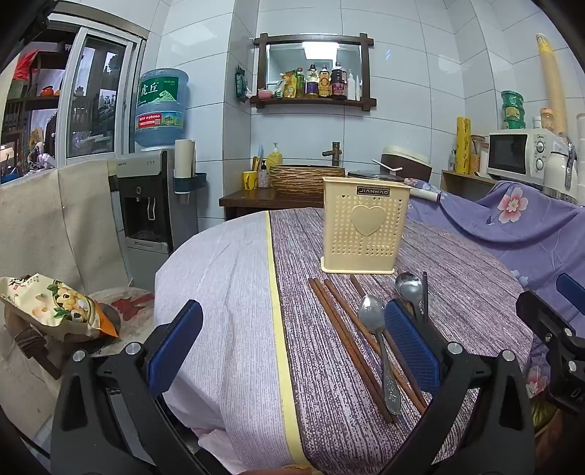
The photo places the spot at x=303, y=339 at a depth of 0.23 meters.
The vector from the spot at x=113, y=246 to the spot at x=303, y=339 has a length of 1.10 meters.
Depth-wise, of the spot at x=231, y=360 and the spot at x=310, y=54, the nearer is the spot at x=231, y=360.
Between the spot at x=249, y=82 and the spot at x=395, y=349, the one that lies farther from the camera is the spot at x=249, y=82.
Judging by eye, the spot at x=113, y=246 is 0.86 meters from the camera.
